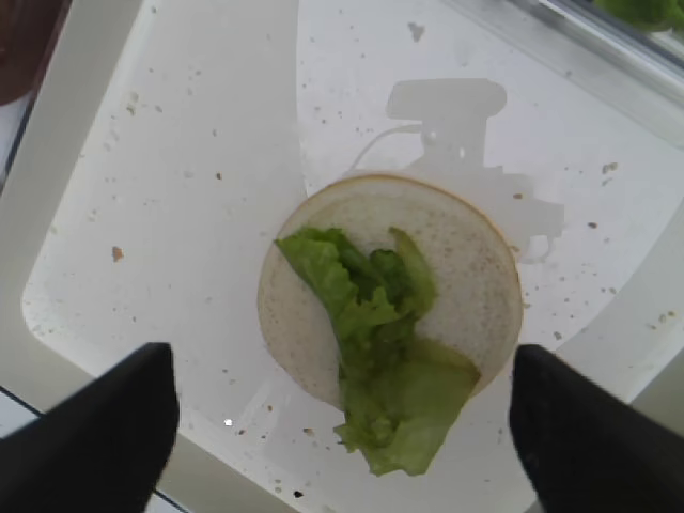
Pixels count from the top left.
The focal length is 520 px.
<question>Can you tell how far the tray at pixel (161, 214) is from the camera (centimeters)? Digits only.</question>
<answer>21.5</answer>
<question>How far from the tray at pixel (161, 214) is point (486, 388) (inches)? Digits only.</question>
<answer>5.9</answer>
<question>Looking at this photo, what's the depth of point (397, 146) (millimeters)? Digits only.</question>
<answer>190</answer>
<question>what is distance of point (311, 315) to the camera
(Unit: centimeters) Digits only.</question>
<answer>19.9</answer>
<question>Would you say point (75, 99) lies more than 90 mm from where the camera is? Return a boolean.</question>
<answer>True</answer>
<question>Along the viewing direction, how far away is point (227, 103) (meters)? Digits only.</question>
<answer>0.199</answer>
